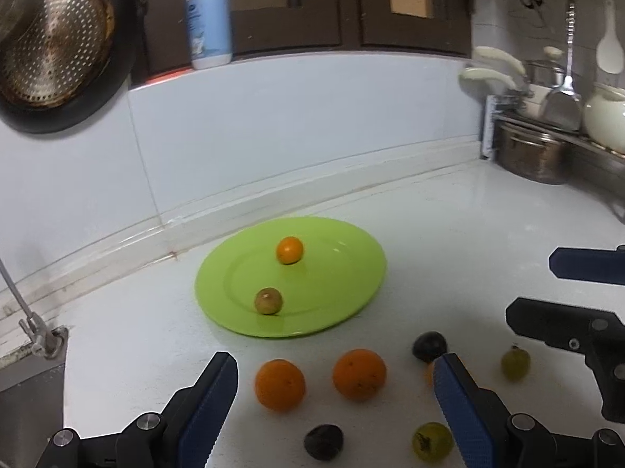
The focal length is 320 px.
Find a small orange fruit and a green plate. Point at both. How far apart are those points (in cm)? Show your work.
Small orange fruit: pixel (361, 370), depth ~ 22.5 cm
Green plate: pixel (340, 273), depth ~ 36.1 cm
Offset in the image plane ~ 7.1 cm
Depth offset = 36.1 - 22.5 = 13.6 cm
Total distance = sqrt(offset in the image plane**2 + depth offset**2) = sqrt(7.1**2 + 13.6**2) = 15.3 cm
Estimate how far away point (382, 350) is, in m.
0.278
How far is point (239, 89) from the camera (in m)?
0.374
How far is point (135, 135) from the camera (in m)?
0.328
